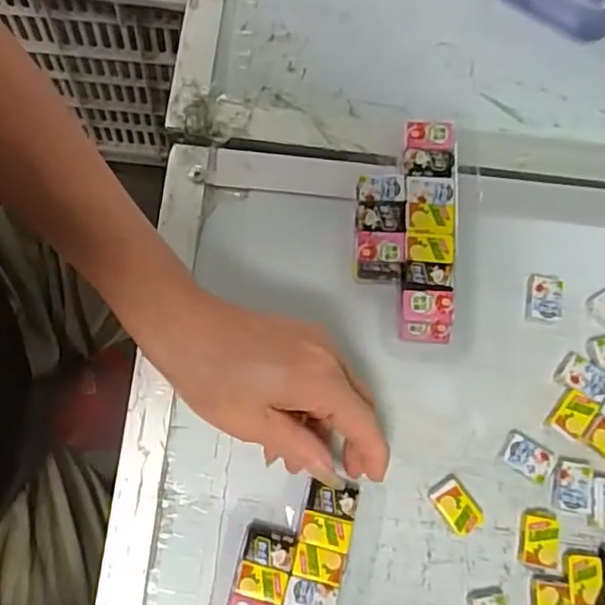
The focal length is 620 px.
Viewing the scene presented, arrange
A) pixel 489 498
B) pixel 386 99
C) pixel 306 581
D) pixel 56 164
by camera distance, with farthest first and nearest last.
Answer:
pixel 386 99 → pixel 489 498 → pixel 306 581 → pixel 56 164

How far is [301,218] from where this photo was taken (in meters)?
0.38

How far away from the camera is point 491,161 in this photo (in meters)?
0.41

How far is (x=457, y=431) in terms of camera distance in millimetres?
357

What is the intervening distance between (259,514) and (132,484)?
2.79 inches

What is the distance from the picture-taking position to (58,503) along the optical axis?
0.43 m

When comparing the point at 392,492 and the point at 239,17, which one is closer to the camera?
the point at 392,492

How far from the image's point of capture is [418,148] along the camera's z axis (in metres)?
0.37

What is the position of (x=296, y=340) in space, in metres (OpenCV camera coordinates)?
(-0.004, 0.017, 0.282)

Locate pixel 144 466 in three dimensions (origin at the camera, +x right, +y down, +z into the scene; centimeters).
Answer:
(-8.7, 9.0, 32.6)

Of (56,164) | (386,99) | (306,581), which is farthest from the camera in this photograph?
(386,99)

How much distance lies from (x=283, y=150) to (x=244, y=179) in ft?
0.10

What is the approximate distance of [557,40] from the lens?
43.8 centimetres

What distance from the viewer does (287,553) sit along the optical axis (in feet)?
1.04

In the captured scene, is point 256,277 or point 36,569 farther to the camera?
point 36,569

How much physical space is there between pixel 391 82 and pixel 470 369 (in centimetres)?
18.6

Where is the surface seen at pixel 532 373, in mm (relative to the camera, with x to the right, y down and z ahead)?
(126, 40, 372)

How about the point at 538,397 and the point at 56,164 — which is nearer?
the point at 56,164

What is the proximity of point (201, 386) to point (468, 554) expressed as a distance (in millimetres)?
177

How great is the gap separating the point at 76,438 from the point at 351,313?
0.33m

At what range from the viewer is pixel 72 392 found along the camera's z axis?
492 millimetres

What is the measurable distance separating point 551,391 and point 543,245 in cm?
8.6

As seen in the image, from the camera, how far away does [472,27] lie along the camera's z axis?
1.420 ft
